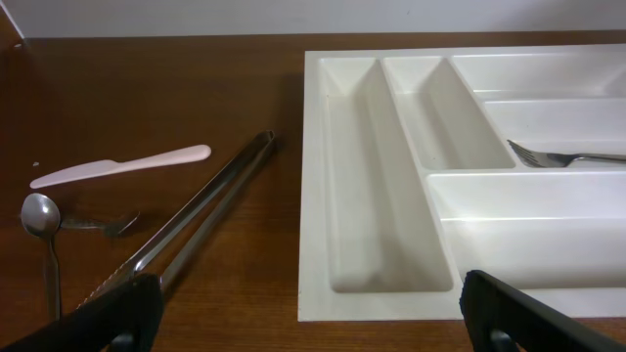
[INFO] jaw tips to the fork located at <538, 159> forward along the gripper's pointing direction: 228 millimetres
[INFO] sideways alignment to the metal spoon located at <40, 210>: Left 232 millimetres
[INFO] sideways move to the fork located at <538, 159>: Right 231 millimetres
[INFO] the metal spoon located at <40, 210> along-axis offset from the gripper tips: 155 millimetres
